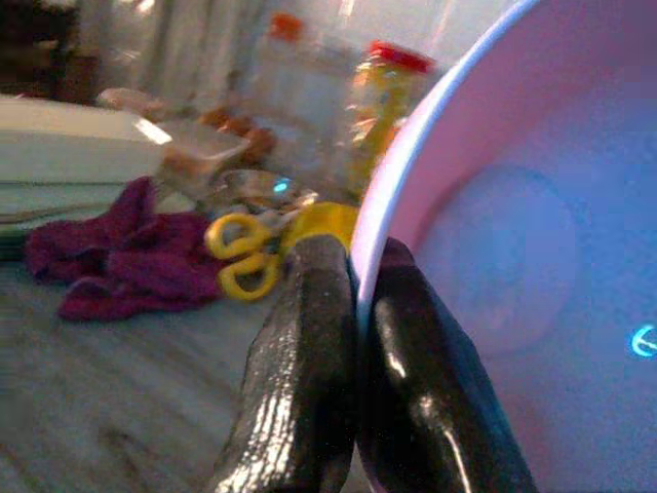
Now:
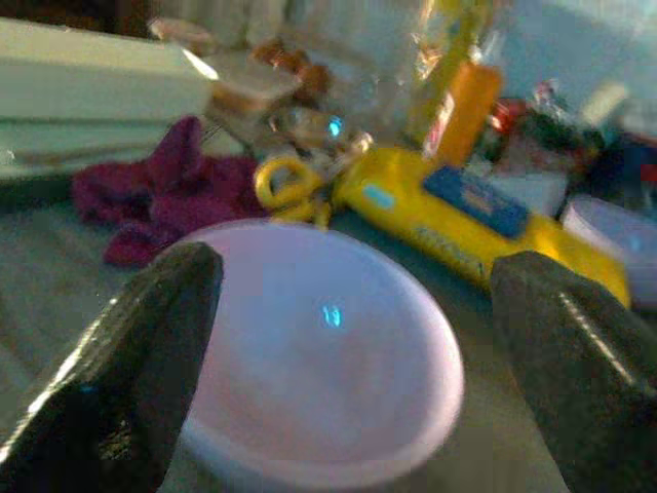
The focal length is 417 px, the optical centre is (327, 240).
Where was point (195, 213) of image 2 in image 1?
[150, 265]
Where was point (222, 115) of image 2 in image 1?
[173, 176]
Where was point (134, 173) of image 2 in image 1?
[89, 230]
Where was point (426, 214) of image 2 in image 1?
hidden
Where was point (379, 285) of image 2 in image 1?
hidden
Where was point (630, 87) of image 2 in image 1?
hidden
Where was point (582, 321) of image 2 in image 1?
moved
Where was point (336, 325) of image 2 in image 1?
hidden
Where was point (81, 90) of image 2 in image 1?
[35, 155]
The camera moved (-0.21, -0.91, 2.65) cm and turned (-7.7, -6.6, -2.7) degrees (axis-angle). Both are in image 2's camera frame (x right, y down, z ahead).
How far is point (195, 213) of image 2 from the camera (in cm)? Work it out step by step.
Same point in image 1: (150, 265)
Lens distortion: small
Corrected for the turn = (150, 265) rotated by (7.7, 6.6, 2.7) degrees = (204, 202)
Parallax in y = 202 - 213 = -11 px
Pixels from centre = 202 - 240 = -38 px
Depth = (focal length * move down - pixels from centre * move ahead) / parallax = (417 * (-0.91) - (-38) * 2.65) / (-11) = (-379.47 - (-100.7)) / (-11) = -278.77 / (-11) = 25.3 cm
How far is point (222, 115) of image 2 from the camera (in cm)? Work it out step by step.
Same point in image 1: (173, 176)
Lens distortion: small
Corrected for the turn = (173, 176) rotated by (7.7, 6.6, 2.7) degrees = (226, 114)
Parallax in x = 226 - 222 = 4 px, too small to triangulate
Depth by eye ~ 43.5 cm
